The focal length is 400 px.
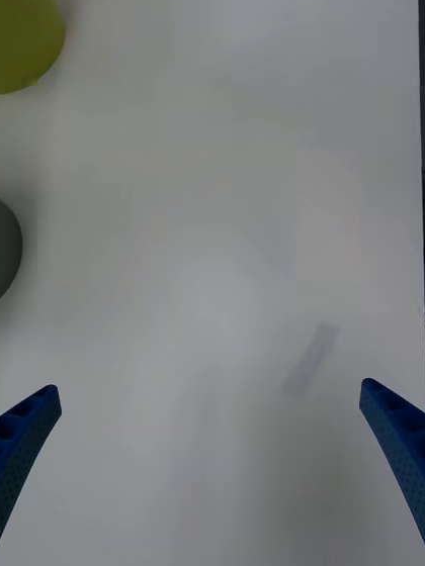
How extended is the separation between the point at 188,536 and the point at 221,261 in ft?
0.86

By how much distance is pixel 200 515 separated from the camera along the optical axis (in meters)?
0.37

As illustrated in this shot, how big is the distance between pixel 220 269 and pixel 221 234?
3.7 centimetres

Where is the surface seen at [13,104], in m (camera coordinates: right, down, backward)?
(-0.240, -0.216, -0.476)

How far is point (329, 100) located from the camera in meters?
0.43

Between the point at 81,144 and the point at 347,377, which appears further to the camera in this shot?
the point at 81,144

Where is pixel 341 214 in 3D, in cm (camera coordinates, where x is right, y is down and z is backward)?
(13.3, -7.1, -40.9)

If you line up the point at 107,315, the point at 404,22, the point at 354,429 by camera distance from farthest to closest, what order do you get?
the point at 404,22
the point at 107,315
the point at 354,429

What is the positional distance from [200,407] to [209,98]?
13.29 inches

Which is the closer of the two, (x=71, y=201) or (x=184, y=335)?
(x=184, y=335)

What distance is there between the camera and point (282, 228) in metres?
0.41

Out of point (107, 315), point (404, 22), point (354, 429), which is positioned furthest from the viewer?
point (404, 22)

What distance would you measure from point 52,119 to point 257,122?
9.49 inches

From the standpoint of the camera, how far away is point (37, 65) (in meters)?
0.47

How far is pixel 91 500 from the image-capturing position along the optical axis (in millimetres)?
379

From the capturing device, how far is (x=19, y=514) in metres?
0.38

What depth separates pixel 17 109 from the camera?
1.556ft

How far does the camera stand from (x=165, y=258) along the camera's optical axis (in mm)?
418

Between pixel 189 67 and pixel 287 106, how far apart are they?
0.412ft

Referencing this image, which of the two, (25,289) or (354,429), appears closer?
(354,429)

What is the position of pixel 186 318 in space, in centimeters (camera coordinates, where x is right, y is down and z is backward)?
(-2.6, 3.6, -40.3)

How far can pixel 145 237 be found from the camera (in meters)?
0.42

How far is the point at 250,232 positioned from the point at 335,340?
13.7 centimetres
